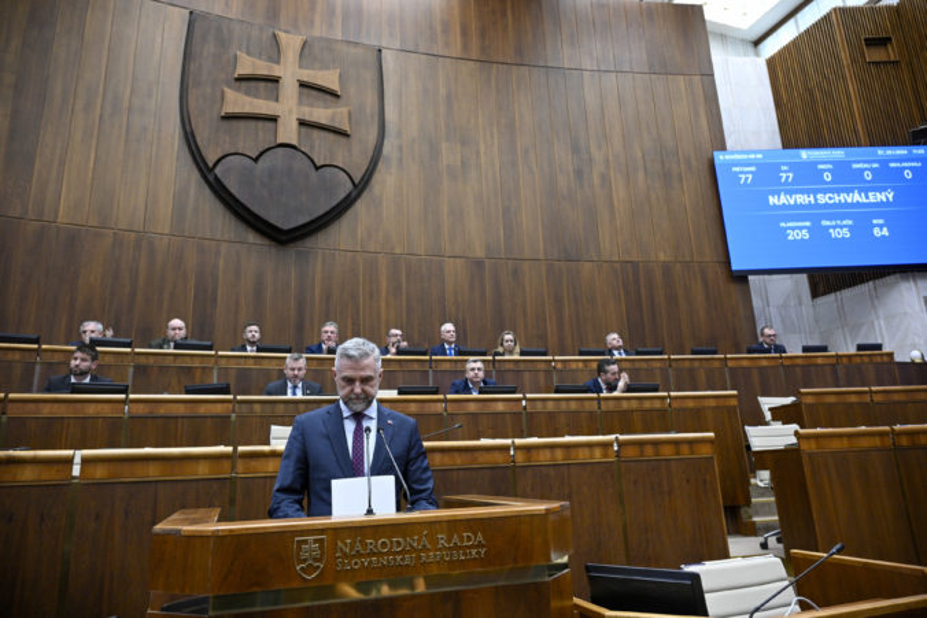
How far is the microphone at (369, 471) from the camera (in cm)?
206.2
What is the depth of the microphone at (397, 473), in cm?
201.1
